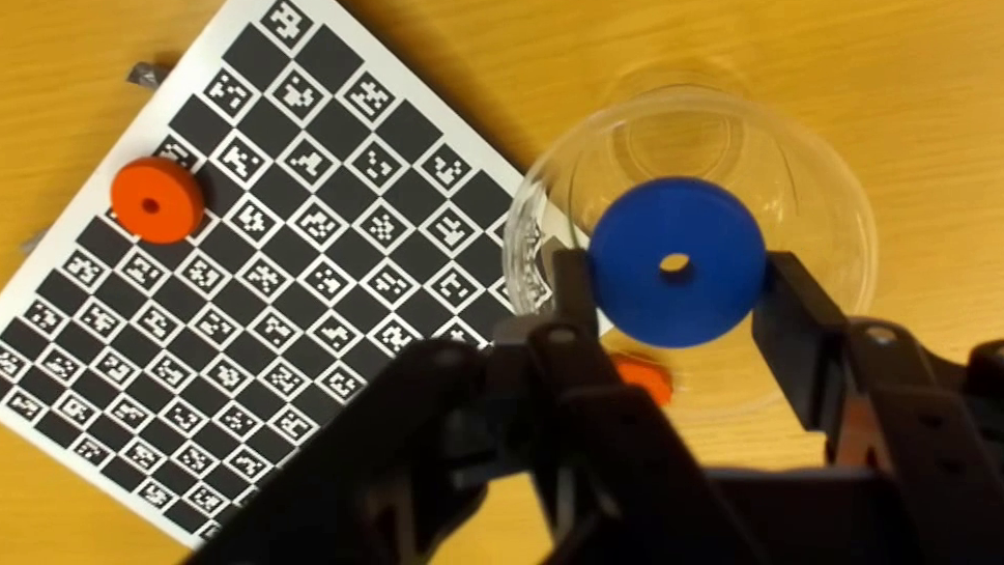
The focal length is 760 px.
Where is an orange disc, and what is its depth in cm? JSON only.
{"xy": [155, 190], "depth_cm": 30.9}
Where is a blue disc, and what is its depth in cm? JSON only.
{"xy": [676, 252], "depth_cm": 16.4}
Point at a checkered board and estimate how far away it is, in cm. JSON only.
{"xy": [165, 359], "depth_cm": 36.2}
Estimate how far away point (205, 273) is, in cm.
33.7
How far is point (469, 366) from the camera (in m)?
0.117
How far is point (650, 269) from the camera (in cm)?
16.6
